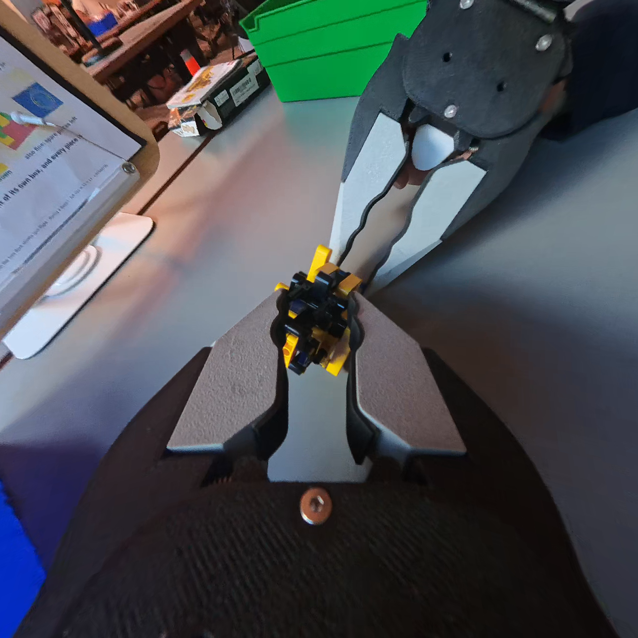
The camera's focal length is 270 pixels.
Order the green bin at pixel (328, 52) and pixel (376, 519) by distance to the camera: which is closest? Pixel (376, 519)
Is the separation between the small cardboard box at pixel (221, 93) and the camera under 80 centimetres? Yes
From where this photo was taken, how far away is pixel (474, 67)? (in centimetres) 13.1 centimetres
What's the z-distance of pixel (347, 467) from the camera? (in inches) 5.9 inches
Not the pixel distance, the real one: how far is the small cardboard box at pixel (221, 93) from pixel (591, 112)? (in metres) 0.495 metres
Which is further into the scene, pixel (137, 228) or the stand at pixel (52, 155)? Pixel (137, 228)
